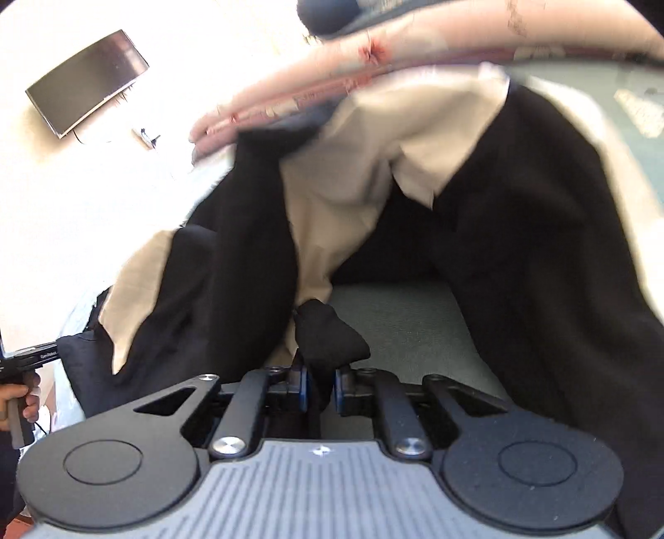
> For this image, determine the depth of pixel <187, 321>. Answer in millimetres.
318 millimetres.
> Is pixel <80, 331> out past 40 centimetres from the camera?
Yes.
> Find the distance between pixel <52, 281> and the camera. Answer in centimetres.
114.2 centimetres.
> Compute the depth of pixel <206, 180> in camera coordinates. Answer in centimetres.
80.8 centimetres.
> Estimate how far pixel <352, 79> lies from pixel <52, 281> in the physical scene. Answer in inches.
62.9 inches.
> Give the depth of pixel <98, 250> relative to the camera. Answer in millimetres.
1437 millimetres.
